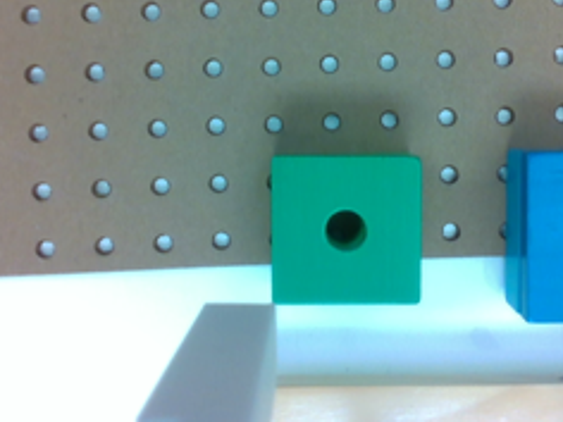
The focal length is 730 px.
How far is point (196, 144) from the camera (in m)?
0.309
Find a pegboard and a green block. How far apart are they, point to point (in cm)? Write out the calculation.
Pegboard: at (158, 22), depth ≈ 30.6 cm
Green block: at (347, 211), depth ≈ 30.7 cm
Difference in the image plane ≈ 11.2 cm
Depth difference = 30.7 - 30.6 = 0.1 cm
Straight-line distance = sqrt(difference in the image plane^2 + depth difference^2) = sqrt(11.2^2 + 0.1^2) = 11.2 cm
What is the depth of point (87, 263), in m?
0.310
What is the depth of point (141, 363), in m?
0.313
